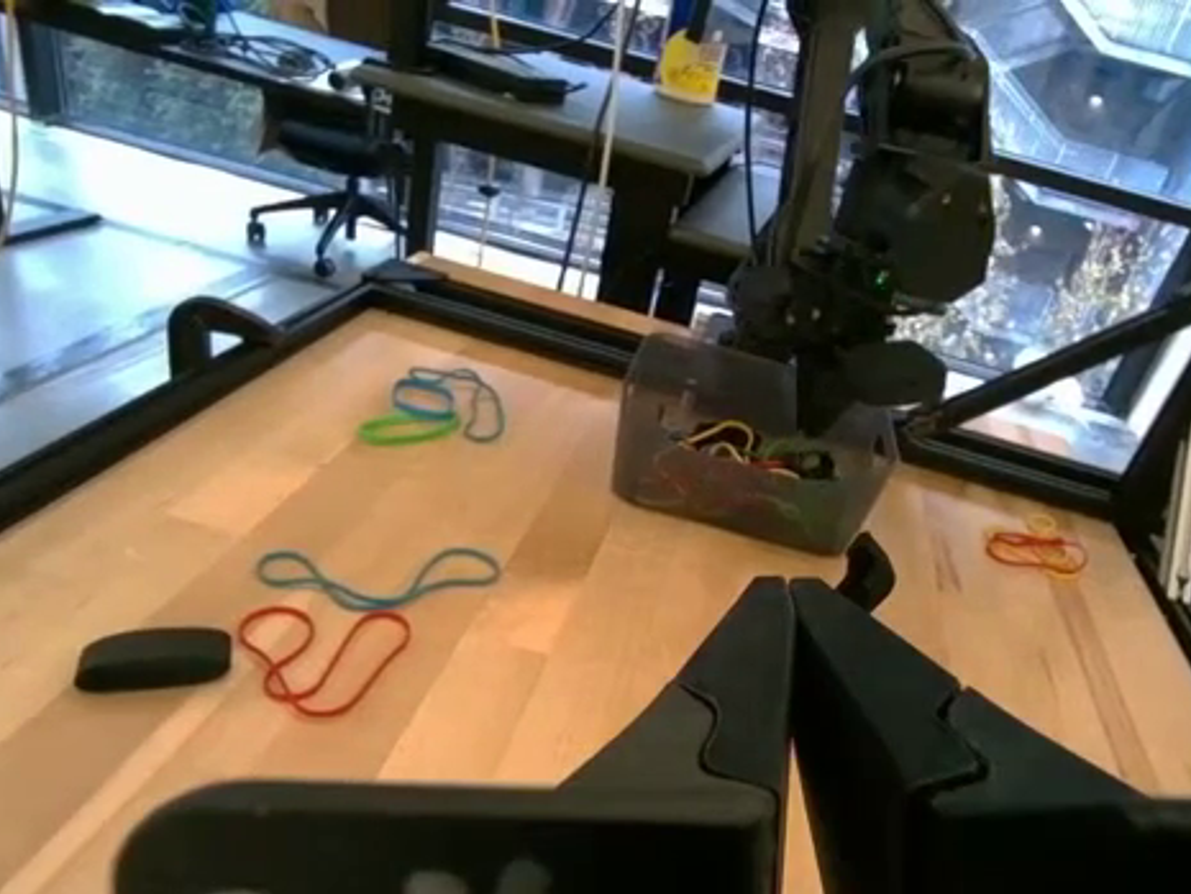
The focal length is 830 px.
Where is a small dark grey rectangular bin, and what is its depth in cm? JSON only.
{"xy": [695, 382], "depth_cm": 67.3}
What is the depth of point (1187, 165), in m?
3.062
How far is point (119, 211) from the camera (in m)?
3.014
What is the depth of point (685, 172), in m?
0.985
